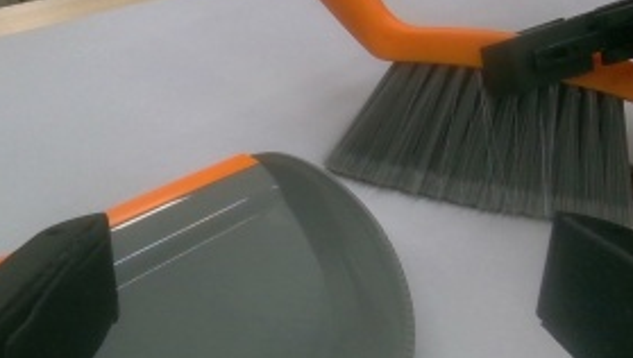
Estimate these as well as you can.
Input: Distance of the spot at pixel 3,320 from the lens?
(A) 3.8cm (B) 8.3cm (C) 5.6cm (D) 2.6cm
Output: C
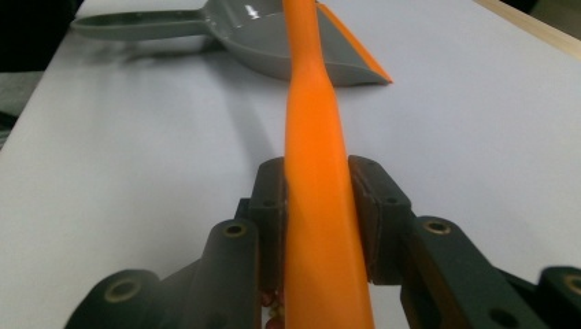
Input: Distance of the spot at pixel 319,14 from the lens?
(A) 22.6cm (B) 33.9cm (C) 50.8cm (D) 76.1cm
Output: B
